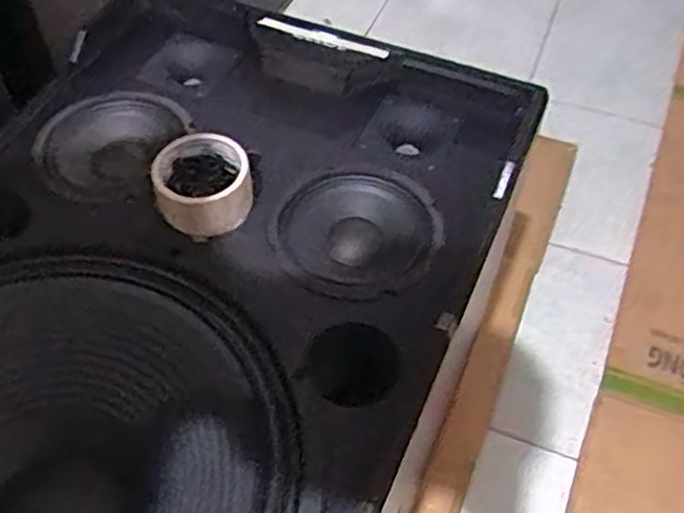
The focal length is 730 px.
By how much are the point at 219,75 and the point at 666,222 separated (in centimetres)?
95.1

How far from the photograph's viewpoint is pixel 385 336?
613 mm

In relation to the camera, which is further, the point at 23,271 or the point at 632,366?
the point at 632,366

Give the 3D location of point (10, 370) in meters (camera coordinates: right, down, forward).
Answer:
(-0.292, 0.100, 0.642)

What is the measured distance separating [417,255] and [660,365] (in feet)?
2.244

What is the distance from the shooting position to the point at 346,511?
516 mm

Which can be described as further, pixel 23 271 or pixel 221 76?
pixel 221 76

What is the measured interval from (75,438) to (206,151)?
284mm

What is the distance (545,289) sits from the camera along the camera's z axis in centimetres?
123.9

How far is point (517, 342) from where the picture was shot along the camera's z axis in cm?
119.0

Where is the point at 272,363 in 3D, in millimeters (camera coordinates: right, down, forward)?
(-55, 86, 583)

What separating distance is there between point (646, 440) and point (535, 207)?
0.434 metres

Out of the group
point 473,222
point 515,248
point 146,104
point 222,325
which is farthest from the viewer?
point 515,248

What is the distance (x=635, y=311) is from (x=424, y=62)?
0.673 meters

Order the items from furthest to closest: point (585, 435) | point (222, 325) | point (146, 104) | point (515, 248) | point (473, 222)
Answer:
point (515, 248) > point (585, 435) > point (146, 104) > point (473, 222) > point (222, 325)

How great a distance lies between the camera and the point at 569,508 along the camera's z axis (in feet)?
3.386

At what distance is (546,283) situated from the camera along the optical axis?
1268mm

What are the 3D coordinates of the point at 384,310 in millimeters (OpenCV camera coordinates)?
(37, 47, 632)

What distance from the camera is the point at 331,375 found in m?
0.593

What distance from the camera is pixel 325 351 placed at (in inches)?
23.85

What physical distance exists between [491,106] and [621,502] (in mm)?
610

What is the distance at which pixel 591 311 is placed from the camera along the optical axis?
48.72 inches
